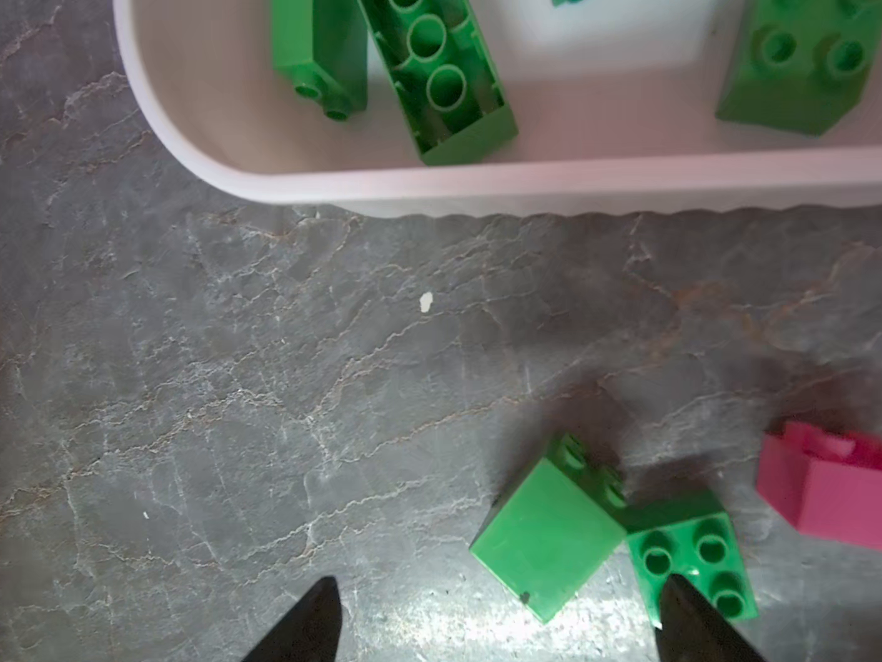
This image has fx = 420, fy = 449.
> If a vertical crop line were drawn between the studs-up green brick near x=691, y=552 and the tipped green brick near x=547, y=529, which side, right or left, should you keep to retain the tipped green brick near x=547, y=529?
left
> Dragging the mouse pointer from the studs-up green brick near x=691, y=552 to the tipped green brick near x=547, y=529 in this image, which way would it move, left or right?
left
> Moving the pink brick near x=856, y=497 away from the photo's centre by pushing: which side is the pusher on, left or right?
left
